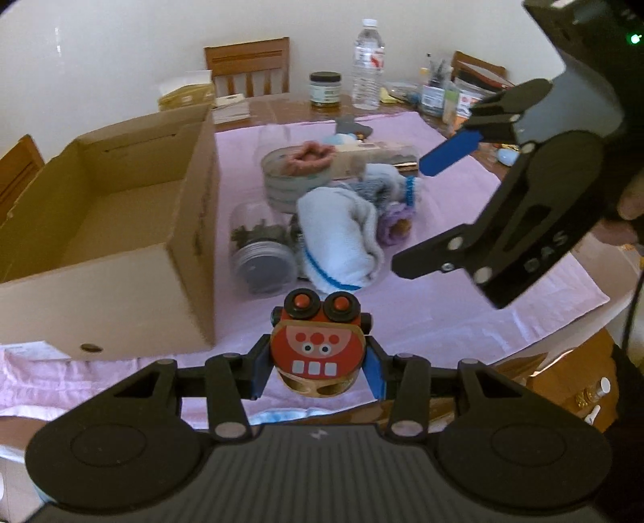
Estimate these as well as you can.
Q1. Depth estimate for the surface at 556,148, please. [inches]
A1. 3.7

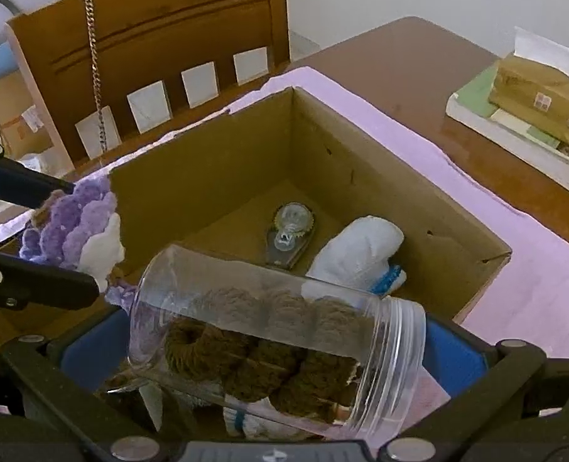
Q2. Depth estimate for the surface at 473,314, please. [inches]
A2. 14.5

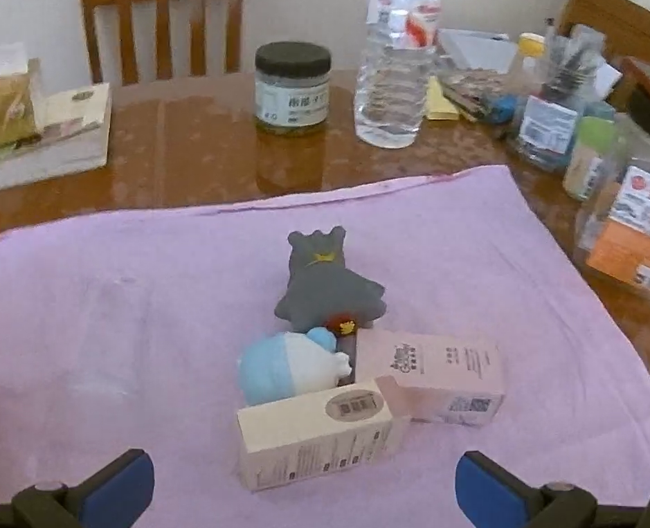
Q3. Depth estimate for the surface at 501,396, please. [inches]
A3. 9.9

